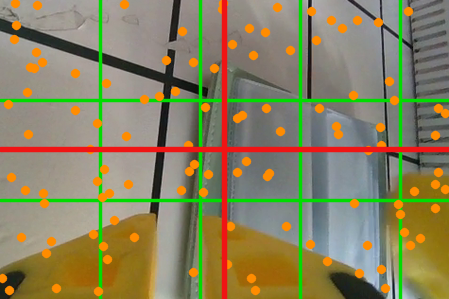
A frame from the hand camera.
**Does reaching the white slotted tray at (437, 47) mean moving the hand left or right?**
right

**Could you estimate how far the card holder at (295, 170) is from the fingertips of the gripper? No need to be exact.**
101 millimetres

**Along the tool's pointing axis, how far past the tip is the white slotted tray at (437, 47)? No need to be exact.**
223 millimetres

